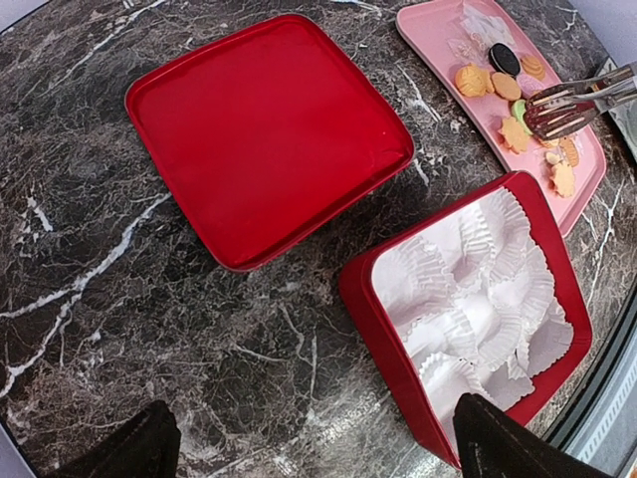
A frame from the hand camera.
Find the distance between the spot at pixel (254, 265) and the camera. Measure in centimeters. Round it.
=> 23 centimeters
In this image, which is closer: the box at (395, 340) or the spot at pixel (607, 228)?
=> The box at (395, 340)
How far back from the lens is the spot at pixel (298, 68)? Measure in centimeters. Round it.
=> 28 centimeters
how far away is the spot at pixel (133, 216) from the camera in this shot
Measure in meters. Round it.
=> 0.23 meters
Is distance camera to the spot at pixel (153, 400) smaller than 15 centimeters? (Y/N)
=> N
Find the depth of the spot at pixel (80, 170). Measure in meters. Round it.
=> 0.23 meters
